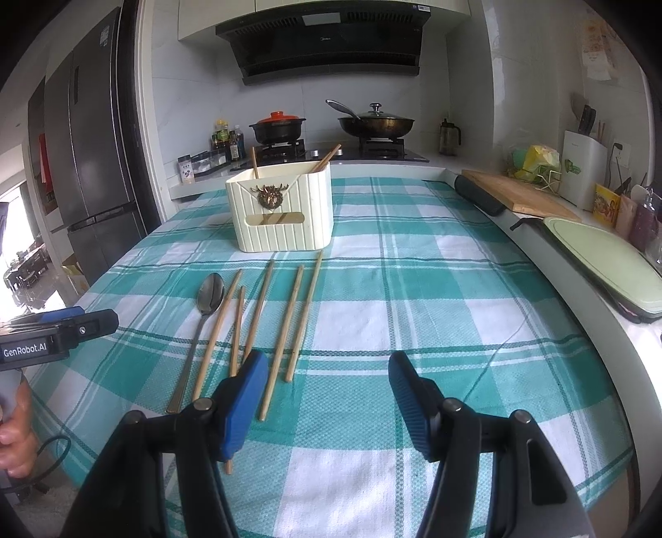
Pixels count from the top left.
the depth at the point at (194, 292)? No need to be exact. 34 cm
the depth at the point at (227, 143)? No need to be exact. 111 cm
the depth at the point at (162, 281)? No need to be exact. 37 cm
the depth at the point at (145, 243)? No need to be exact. 52 cm
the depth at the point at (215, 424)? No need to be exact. 7 cm
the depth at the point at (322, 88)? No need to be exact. 102 cm
